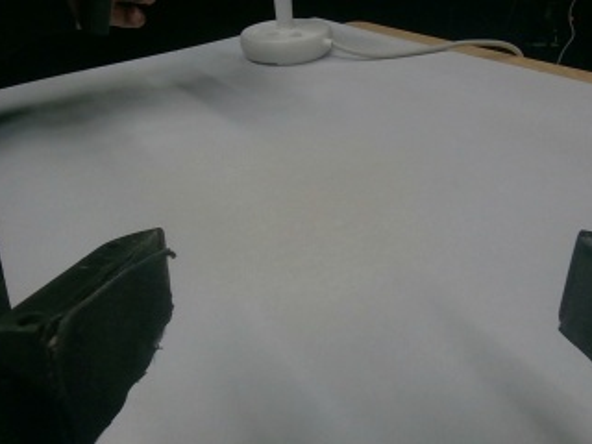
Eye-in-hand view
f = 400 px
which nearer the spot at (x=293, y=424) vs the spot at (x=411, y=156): spot at (x=293, y=424)
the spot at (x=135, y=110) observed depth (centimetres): 41
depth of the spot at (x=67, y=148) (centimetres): 36
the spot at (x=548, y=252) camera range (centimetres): 21
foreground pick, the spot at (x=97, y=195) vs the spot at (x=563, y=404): spot at (x=563, y=404)
